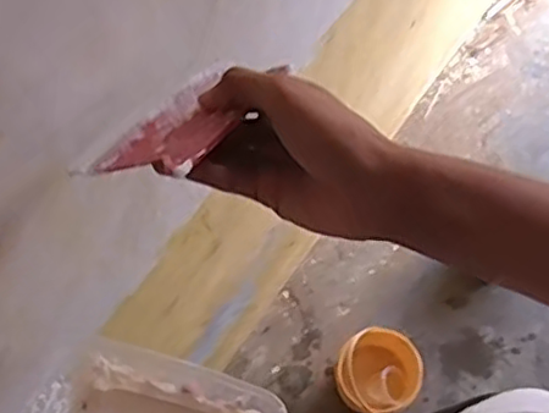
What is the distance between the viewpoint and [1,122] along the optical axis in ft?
1.376

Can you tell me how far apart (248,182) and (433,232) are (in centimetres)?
11.1

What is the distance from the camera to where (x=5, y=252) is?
1.664 ft

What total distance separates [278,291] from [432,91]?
0.581 metres

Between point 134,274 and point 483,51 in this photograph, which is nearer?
point 134,274

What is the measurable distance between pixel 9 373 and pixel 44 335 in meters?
0.042

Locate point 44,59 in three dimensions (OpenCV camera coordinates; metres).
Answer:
(-0.129, -0.082, 0.421)

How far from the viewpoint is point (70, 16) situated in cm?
41.9

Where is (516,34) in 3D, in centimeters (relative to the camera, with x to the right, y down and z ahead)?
(55.2, -38.7, 172.8)

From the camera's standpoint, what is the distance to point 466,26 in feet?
5.736

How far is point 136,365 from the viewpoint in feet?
1.717

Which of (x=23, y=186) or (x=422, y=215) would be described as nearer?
(x=422, y=215)

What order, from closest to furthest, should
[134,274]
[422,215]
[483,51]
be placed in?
1. [422,215]
2. [134,274]
3. [483,51]

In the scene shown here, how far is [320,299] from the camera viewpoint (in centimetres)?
157.2

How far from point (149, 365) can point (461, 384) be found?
42.71 inches

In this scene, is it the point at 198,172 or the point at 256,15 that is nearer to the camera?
the point at 198,172

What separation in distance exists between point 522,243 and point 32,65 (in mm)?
283

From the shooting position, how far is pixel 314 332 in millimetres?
1539

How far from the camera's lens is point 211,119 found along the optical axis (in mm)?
422

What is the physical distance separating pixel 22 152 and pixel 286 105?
0.169 m

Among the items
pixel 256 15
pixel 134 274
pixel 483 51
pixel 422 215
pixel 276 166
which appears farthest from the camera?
pixel 483 51

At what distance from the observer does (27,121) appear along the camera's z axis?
437mm

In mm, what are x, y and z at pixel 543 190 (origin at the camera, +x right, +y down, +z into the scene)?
(142, -8, 392)
